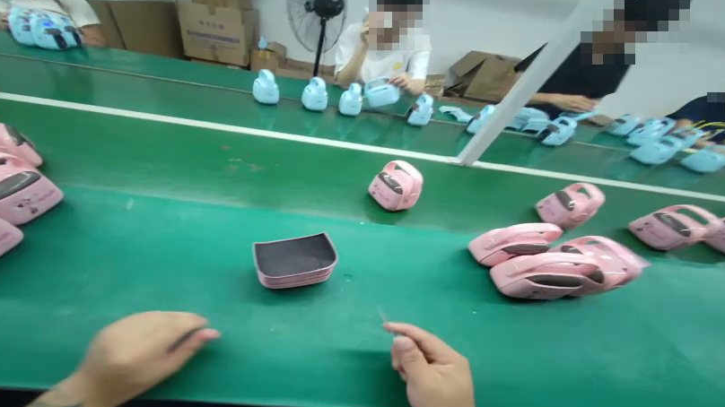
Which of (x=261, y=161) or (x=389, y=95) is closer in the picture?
(x=261, y=161)

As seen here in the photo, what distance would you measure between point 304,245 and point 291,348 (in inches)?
6.83

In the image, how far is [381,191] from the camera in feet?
2.015

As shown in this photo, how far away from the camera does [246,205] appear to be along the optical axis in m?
0.513

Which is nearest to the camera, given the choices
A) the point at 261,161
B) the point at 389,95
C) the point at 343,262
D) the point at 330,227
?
the point at 343,262

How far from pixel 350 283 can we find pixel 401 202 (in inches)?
10.24

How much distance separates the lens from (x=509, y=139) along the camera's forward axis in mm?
1344

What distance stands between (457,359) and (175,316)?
0.302m

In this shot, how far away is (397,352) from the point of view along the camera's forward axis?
0.930 feet

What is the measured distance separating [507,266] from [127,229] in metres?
0.617

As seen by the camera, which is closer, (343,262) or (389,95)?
(343,262)

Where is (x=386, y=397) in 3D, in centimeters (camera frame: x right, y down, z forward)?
(3.0, 30.9, 30.6)

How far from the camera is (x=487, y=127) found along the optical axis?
0.836 metres

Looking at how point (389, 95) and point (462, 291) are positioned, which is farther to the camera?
point (389, 95)

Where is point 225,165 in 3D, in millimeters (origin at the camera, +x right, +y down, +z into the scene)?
(-321, -119, 639)

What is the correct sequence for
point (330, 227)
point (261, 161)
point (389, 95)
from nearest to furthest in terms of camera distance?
point (330, 227), point (261, 161), point (389, 95)

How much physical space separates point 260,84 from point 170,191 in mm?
668

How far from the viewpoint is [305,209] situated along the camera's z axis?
1.821 feet

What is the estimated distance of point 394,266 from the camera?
0.482m

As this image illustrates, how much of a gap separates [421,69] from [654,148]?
102.3cm

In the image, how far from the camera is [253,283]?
376 millimetres

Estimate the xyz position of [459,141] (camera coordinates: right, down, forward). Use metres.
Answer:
(0.360, -0.309, 1.224)

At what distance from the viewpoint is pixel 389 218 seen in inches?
25.32
